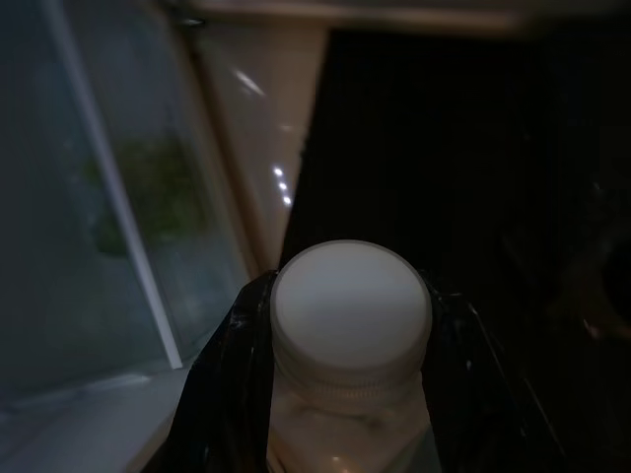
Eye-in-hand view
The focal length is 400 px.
Query: Let me know the depth of the white-capped bottle at 352,325. (Unit: cm) Answer in JSON.
Result: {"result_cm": 8.1}
Query: The surface at 313,359 is less than 3 centimeters from camera, true? Answer in JSON.
Result: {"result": false}
Query: How far from the camera would you say the surface at 362,399 is in cm? Answer in JSON.
Result: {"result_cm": 8.0}
